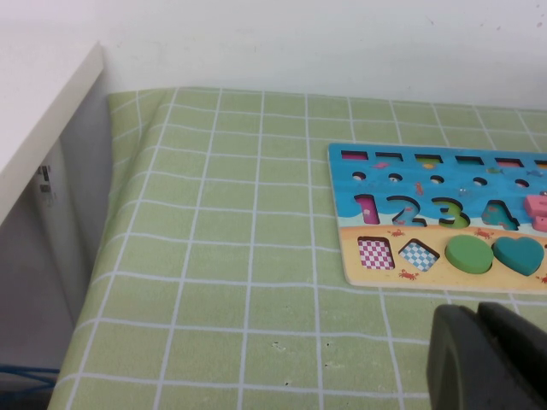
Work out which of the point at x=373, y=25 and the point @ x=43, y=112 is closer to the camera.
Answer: The point @ x=43, y=112
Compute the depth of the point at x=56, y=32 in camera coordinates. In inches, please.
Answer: 22.9 inches
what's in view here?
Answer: A colorful puzzle board with number and shape pieces on a green surface with white grid lines, a white and grey structure on the left, and a dark object at the bottom right.
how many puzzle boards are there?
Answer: just one
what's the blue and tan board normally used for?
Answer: kids learning numbers and shapes
